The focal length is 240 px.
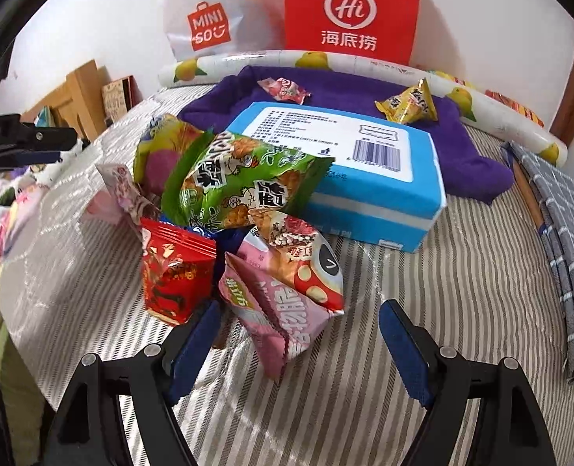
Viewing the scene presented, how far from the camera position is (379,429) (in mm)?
95

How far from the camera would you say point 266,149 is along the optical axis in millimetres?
111

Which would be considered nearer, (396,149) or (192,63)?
(396,149)

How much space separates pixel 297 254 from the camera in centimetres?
11.1

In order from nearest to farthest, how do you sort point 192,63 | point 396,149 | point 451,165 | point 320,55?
point 396,149, point 451,165, point 320,55, point 192,63

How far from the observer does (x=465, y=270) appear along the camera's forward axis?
152 millimetres

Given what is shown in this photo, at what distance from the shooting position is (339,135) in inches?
5.90

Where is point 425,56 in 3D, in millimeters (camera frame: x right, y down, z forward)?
(289, -385, 353)

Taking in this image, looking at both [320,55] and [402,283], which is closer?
[402,283]

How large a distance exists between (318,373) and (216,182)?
115 millimetres

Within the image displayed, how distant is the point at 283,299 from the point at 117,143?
366 mm

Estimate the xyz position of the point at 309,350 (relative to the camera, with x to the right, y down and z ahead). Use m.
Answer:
(0.012, 0.067, 0.127)

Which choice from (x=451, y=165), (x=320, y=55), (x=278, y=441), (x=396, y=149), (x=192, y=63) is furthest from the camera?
(x=192, y=63)

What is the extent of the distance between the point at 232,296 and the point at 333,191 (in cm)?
8.3

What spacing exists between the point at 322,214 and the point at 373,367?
102mm

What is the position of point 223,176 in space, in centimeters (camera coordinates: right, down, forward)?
(-3.0, -2.7, 11.1)

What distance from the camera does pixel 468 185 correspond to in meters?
0.181

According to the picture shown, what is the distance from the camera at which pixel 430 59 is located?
0.354 metres

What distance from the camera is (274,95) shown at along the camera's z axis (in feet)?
0.954

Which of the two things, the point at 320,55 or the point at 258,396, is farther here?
the point at 320,55

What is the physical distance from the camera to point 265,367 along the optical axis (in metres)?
0.119

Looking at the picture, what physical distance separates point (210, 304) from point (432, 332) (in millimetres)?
133

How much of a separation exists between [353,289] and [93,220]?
0.840 ft
